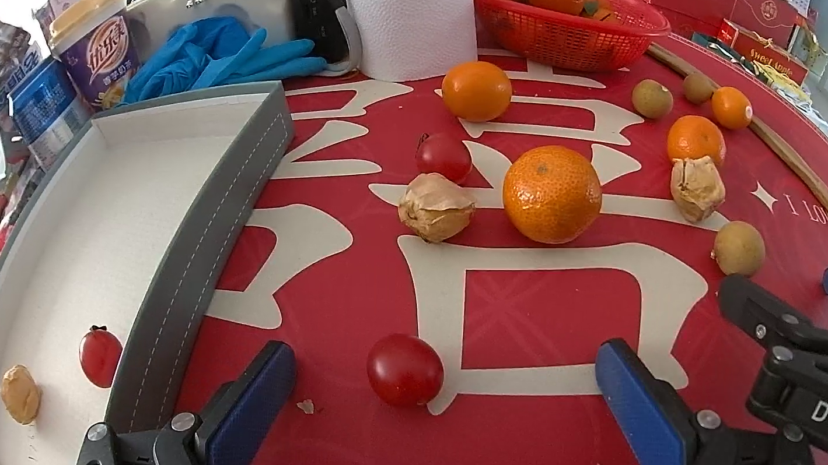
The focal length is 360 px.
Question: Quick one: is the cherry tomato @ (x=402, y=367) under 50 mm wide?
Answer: Yes

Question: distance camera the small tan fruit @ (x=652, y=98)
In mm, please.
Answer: 182 mm

